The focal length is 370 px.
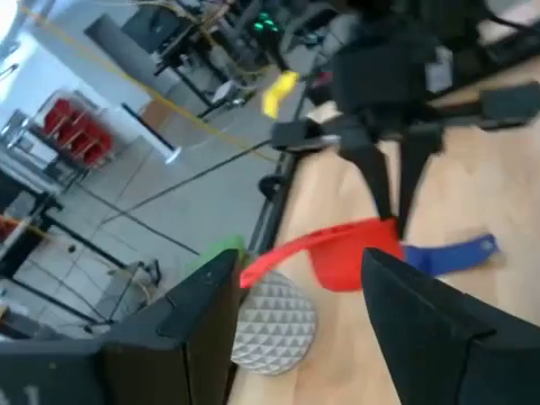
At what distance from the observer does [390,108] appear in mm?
248

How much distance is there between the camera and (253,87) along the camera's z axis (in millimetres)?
4602

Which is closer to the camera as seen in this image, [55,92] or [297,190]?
[297,190]

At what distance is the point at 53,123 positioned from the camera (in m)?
4.795

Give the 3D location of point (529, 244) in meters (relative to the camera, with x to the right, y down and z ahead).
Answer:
(0.269, 0.044, 0.376)

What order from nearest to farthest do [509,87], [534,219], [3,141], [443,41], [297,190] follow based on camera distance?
[509,87]
[534,219]
[443,41]
[297,190]
[3,141]

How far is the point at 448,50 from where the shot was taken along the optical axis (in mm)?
589

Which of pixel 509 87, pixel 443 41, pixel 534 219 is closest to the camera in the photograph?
pixel 509 87

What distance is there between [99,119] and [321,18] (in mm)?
4836

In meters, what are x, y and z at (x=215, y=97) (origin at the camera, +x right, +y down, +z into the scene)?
(-0.744, -1.431, 4.965)

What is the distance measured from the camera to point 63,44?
191.04 inches

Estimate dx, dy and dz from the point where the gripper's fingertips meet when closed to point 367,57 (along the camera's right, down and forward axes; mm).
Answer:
(48, -105, 104)

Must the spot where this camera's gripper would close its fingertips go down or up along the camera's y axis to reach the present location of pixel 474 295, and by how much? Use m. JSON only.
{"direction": "down", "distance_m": 0.077}

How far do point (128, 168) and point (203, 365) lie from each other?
5.413 m

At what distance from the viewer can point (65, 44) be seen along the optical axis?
15.968 ft

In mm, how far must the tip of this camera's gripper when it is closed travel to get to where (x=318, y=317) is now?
414

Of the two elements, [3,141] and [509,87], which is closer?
[509,87]

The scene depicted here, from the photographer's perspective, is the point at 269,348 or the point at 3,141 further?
the point at 3,141

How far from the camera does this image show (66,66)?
488.9 cm

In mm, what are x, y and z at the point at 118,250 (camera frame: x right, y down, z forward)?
(-1602, 507, 3824)

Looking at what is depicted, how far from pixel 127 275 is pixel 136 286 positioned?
7.99 inches

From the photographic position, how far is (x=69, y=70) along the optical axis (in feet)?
16.108

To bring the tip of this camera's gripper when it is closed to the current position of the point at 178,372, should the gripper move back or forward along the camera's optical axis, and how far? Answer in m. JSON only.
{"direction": "back", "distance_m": 0.051}

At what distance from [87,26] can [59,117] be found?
4.392 ft

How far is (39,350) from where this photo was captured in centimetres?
3.5

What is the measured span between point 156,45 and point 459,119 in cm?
486.7

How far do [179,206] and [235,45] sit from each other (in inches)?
97.61
